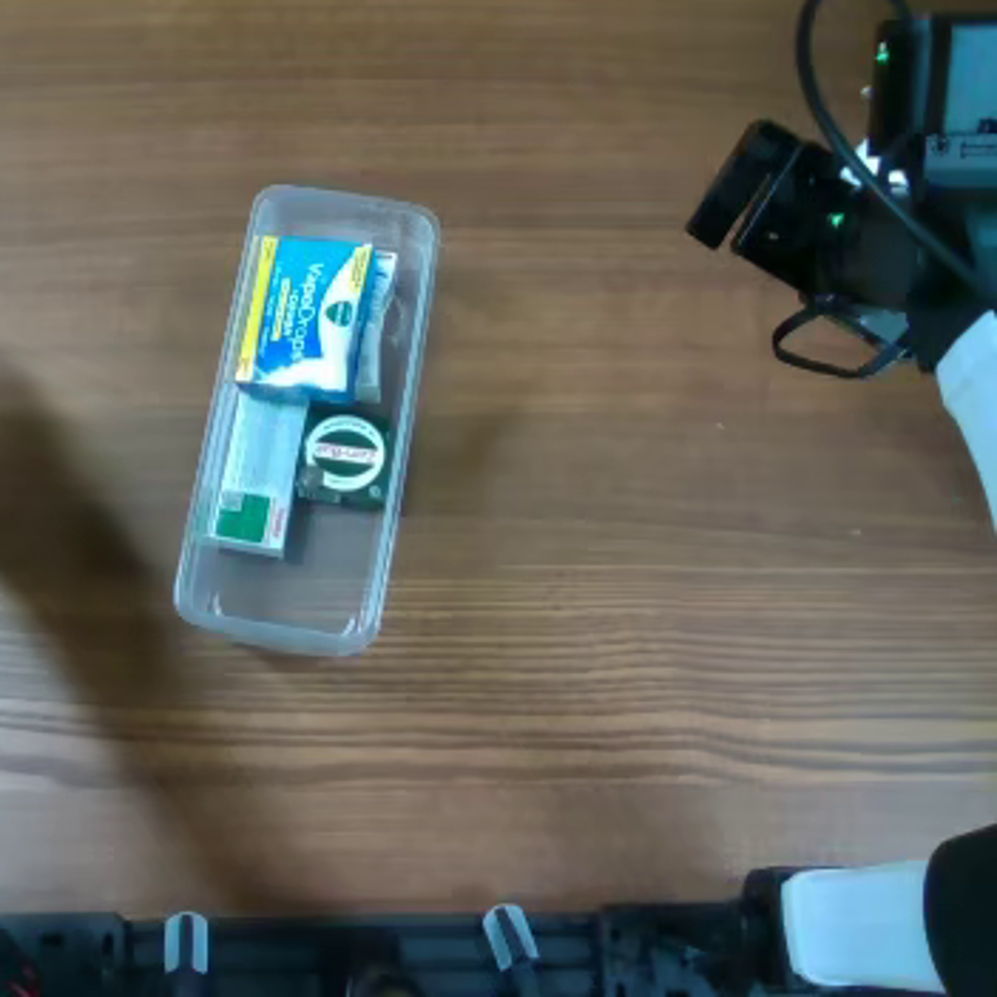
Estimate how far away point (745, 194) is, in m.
0.675
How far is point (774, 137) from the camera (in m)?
0.668
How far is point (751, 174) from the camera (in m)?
0.672
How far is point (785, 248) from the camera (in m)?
0.661
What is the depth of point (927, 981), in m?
0.535
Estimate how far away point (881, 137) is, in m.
0.565
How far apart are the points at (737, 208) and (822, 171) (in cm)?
4.5
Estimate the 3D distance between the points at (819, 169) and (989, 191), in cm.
16.4
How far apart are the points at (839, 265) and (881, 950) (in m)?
0.313
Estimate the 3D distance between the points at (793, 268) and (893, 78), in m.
0.125
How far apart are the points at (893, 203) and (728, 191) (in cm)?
11.0
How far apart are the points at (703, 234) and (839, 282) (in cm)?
8.7
